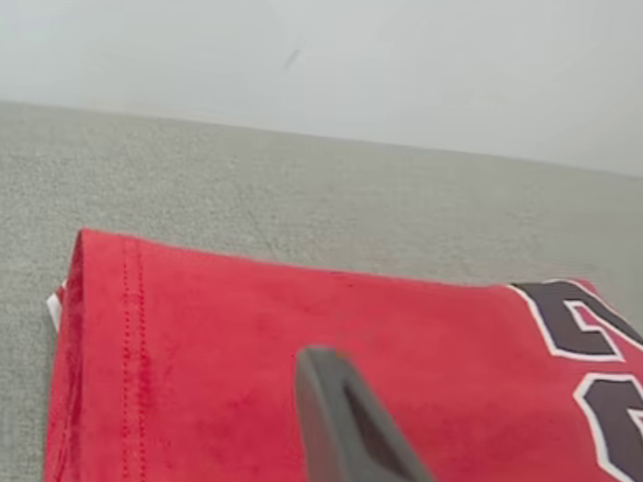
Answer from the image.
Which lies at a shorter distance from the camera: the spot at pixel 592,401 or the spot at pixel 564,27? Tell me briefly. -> Closer: the spot at pixel 592,401
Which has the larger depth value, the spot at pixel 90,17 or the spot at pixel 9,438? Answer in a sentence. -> The farther one is the spot at pixel 90,17.
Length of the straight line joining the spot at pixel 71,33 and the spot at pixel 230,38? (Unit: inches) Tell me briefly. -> Around 4.6 in, point to point.
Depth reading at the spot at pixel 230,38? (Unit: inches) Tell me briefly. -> About 24.5 in from the camera.
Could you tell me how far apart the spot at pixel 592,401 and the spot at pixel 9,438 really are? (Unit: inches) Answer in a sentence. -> They're about 6.8 in apart.
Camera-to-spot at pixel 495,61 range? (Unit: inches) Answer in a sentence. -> I'd estimate 27.8 in.
